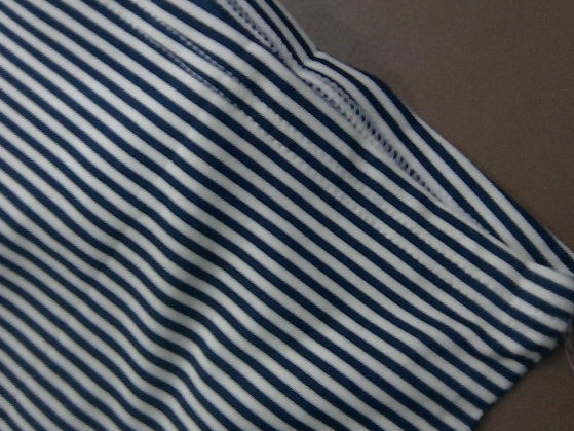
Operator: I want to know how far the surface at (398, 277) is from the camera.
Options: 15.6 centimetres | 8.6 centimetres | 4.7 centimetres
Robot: 15.6 centimetres
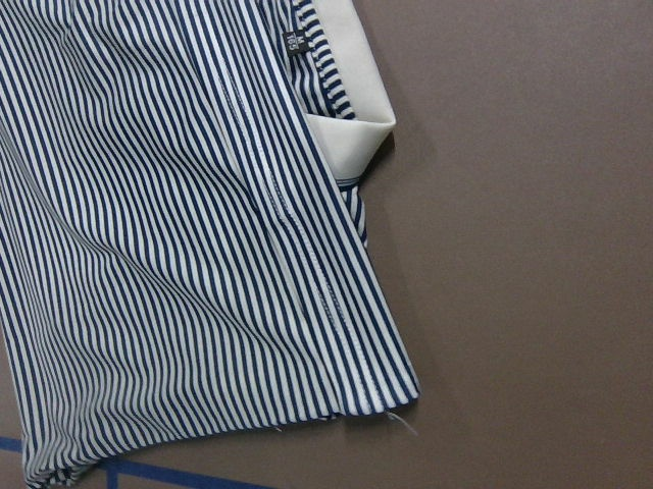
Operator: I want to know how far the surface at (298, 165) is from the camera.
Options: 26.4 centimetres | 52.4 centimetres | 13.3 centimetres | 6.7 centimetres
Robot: 26.4 centimetres
